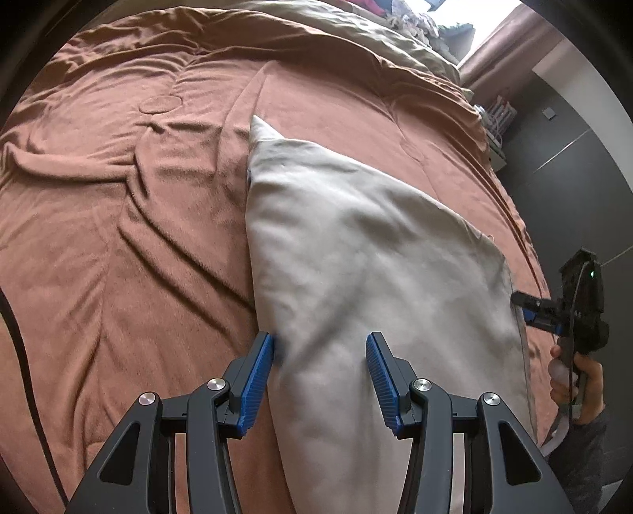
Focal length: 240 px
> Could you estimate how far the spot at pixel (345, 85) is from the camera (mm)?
Somewhere near 364 mm.
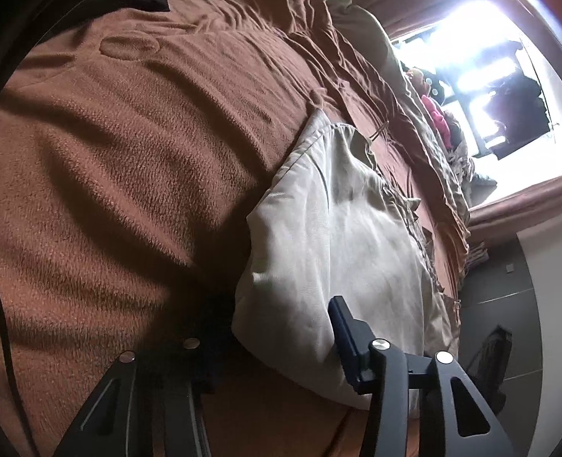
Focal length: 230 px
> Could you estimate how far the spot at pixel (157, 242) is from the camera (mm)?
Somewhere near 91 mm.
